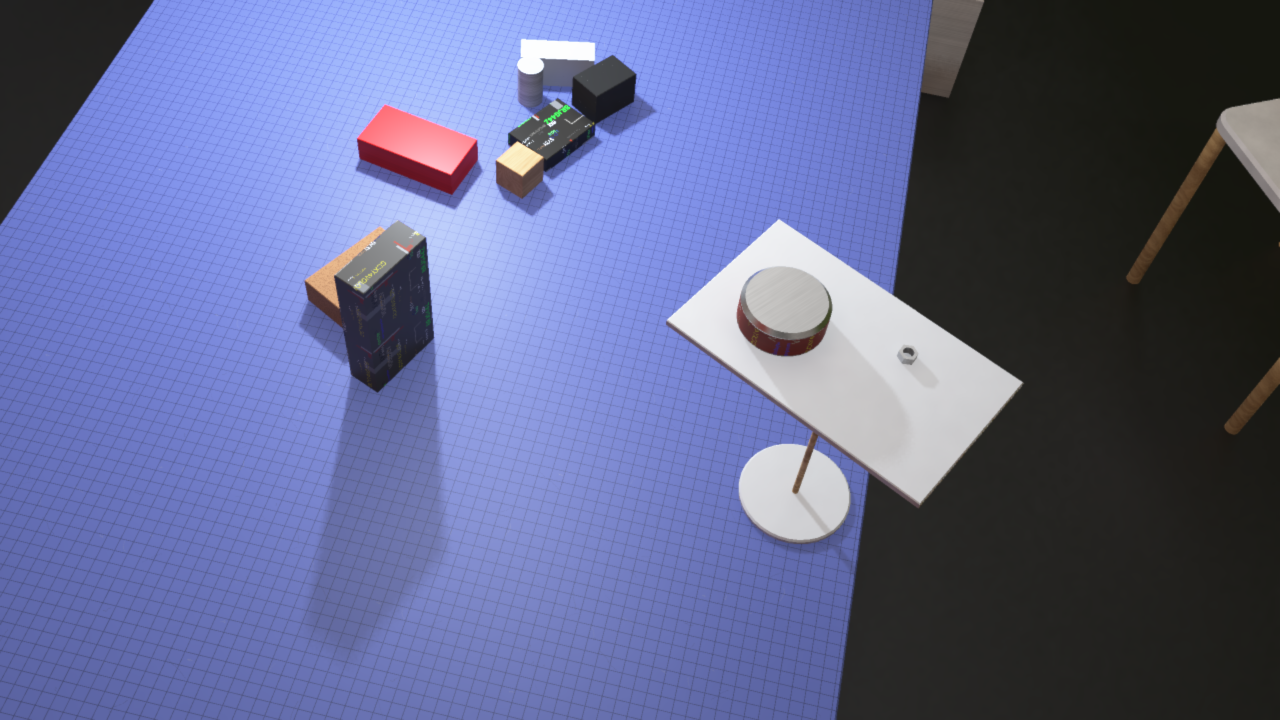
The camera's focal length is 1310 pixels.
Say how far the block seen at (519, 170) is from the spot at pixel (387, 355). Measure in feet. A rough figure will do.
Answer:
The estimated distance from the spot at pixel (387, 355) to the block seen at (519, 170) is 1 ft.
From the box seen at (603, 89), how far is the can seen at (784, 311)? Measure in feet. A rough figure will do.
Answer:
Going straight from the box seen at (603, 89) to the can seen at (784, 311) covers 2 ft.
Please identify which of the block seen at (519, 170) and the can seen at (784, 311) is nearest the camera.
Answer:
Out of the block seen at (519, 170) and the can seen at (784, 311), closest to the camera is the can.
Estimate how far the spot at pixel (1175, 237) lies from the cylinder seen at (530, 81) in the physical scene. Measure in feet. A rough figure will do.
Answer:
The direct distance between the cylinder seen at (530, 81) and the spot at pixel (1175, 237) works out to 6 ft.
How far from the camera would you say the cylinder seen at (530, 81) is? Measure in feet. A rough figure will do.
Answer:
The cylinder seen at (530, 81) is at a depth of 6 ft.
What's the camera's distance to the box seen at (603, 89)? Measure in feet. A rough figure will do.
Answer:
From where the picture was taken, the box seen at (603, 89) is about 6 ft away.
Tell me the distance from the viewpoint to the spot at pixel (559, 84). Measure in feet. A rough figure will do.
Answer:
The distance from the camera to the spot at pixel (559, 84) comes out to 6 ft.
